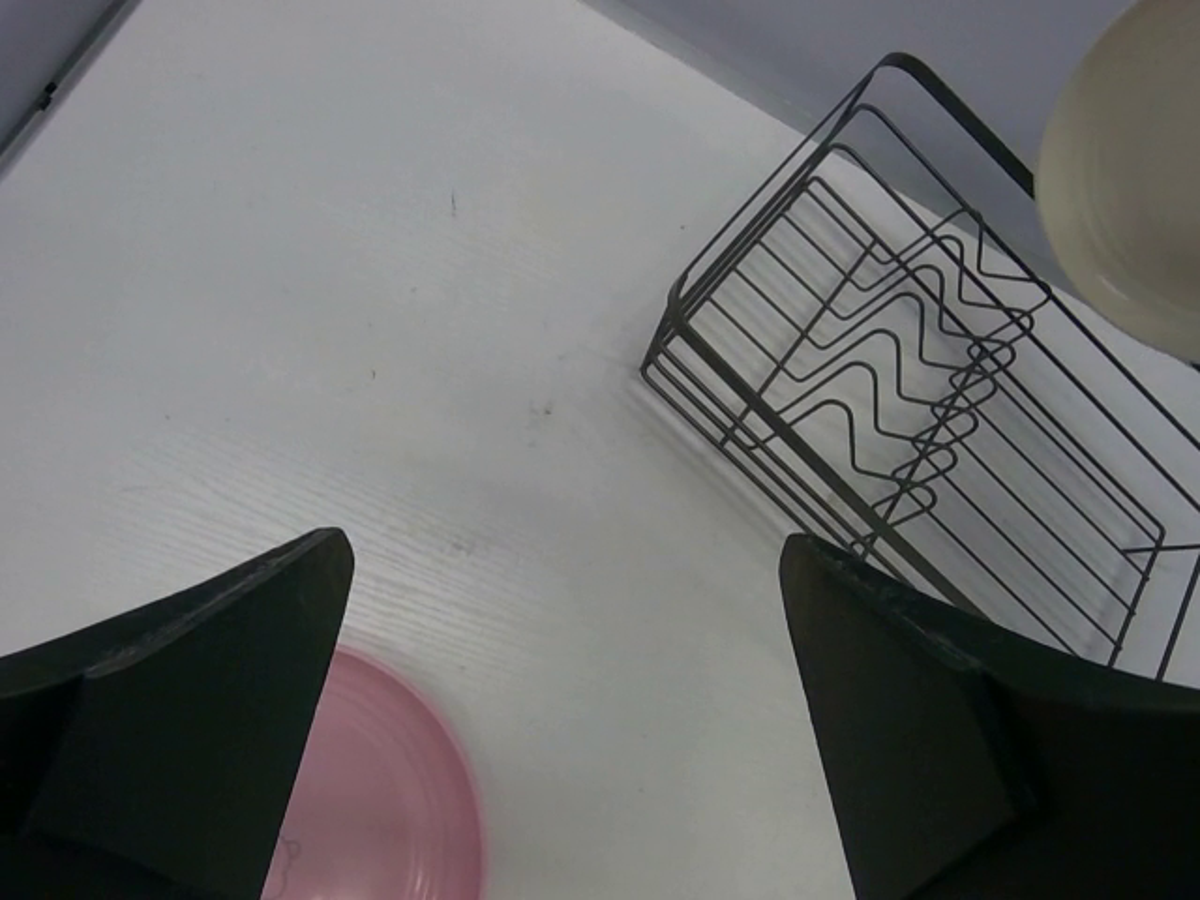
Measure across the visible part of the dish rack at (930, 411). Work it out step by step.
Real size ≈ 44.2 cm
Edge pixels: (754, 193), (1186, 610)
Size in pixels = √((1186 − 754)² + (610 − 193)²) = 600 px
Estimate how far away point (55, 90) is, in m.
0.367
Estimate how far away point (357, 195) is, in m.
0.403
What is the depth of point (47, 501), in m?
0.320
